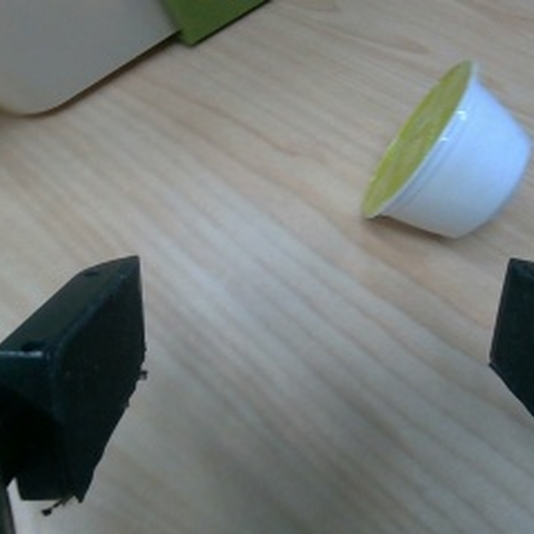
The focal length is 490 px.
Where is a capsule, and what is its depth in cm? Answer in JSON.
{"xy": [446, 156], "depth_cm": 13.2}
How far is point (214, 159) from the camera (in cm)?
17.6
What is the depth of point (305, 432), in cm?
12.4
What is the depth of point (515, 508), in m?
0.116
